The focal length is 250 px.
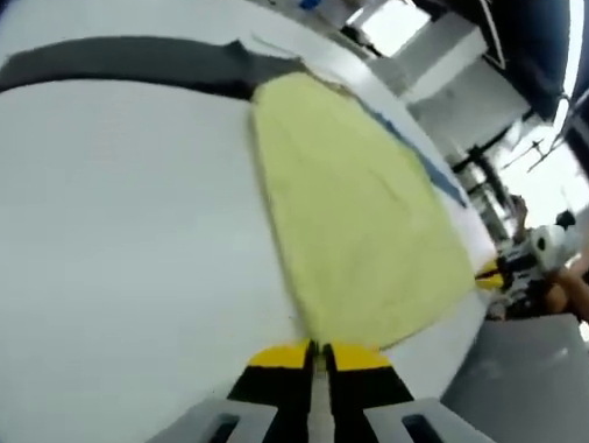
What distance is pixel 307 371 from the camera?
0.082 m

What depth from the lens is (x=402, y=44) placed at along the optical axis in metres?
3.355

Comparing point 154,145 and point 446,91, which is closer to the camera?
point 154,145

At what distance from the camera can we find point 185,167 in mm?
143

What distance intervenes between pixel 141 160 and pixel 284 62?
0.314 meters

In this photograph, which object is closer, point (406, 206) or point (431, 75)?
point (406, 206)

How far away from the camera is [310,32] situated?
2.607ft

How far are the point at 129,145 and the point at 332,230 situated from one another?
0.517 ft

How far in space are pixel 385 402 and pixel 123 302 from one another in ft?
0.358

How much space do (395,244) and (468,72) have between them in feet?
17.044

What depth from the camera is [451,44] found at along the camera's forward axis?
2.613 meters

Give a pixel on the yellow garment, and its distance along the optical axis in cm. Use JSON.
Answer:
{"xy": [354, 215], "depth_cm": 21.4}

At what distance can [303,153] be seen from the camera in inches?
8.69

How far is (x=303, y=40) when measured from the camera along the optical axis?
58.6cm

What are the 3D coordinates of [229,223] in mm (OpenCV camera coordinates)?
(-38, 1, 140)

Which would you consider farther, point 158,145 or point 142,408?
point 158,145

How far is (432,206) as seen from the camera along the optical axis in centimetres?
34.7

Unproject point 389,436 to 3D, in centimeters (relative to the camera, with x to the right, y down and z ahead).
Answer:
(2.2, 5.3, 4.1)

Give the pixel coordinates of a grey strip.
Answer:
(121, 63)
